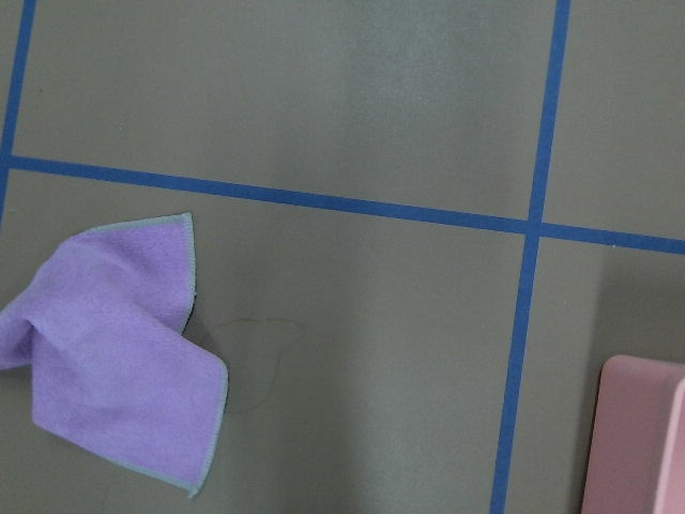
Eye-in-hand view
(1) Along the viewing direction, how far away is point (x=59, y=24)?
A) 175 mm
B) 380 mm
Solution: B)
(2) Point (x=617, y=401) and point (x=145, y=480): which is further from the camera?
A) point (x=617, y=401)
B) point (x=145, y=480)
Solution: B)
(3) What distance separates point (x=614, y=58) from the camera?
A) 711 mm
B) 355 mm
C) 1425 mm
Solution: B)
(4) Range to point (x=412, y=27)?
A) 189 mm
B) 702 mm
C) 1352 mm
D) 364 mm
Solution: D)
